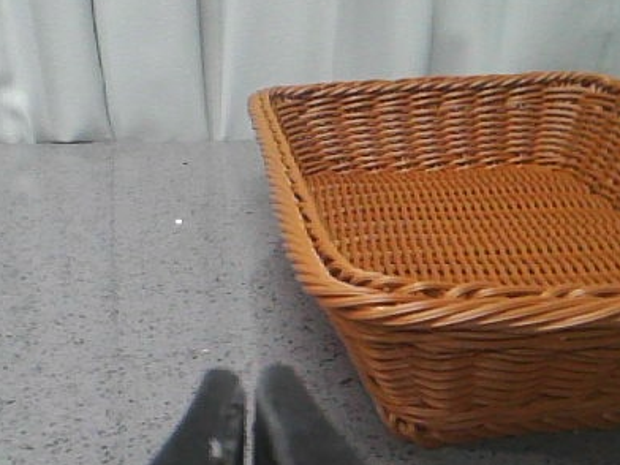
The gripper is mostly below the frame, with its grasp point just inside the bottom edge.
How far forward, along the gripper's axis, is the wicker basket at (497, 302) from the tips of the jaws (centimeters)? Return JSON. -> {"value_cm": 9.6}
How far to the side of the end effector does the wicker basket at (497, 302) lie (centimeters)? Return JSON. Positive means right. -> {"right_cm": 7.1}
